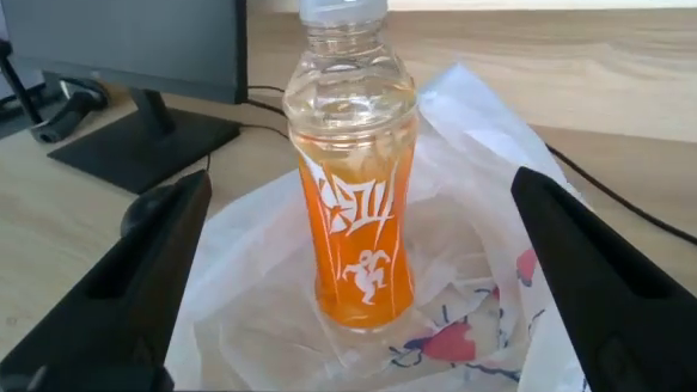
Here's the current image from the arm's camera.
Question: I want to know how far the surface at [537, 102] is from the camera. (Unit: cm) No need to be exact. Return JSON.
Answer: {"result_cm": 44}

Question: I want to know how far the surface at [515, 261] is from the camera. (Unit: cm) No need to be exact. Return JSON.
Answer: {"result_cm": 24}

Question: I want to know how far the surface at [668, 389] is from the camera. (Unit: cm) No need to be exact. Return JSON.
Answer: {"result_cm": 7}

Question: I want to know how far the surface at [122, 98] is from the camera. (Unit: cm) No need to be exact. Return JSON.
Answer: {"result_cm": 63}

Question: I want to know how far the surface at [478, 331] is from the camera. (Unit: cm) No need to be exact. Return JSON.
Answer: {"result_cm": 24}

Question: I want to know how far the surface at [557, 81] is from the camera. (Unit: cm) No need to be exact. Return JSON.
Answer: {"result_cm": 42}

